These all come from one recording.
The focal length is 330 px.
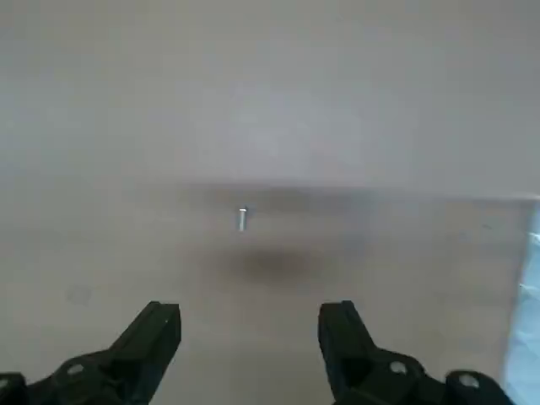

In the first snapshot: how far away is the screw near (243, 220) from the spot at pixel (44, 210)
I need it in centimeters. 24.1 cm
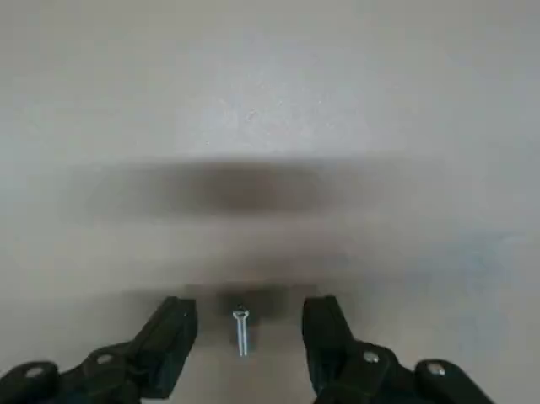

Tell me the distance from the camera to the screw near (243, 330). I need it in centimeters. 18.0 cm
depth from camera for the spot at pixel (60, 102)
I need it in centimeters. 16.3 cm
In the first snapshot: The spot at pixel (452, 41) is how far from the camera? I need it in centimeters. 34.7 cm
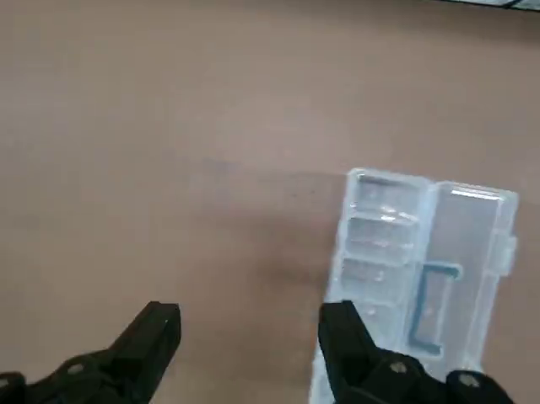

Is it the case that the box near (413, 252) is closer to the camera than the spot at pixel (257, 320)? yep
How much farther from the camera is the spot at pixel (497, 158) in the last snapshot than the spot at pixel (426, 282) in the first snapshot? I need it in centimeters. 11.8 cm
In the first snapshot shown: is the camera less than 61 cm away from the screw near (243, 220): yep
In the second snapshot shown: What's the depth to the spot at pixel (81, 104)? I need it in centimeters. 16.3 cm
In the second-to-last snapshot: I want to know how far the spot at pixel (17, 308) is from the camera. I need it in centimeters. 17.7 cm
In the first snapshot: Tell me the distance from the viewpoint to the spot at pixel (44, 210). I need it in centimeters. 39.0 cm
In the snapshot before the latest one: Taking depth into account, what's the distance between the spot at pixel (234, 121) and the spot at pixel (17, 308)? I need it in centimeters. 15.6 cm
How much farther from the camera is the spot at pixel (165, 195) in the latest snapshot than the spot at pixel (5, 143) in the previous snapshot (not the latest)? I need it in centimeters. 38.4 cm
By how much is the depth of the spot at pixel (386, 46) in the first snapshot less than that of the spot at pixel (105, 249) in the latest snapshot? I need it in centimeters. 21.6 cm
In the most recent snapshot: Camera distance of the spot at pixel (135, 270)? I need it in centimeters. 56.5 cm
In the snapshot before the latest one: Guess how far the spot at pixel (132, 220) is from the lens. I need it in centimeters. 17.2 cm
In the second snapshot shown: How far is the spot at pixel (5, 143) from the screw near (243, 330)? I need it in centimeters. 15.7 cm
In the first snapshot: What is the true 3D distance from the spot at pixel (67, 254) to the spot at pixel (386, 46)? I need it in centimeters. 44.4 cm
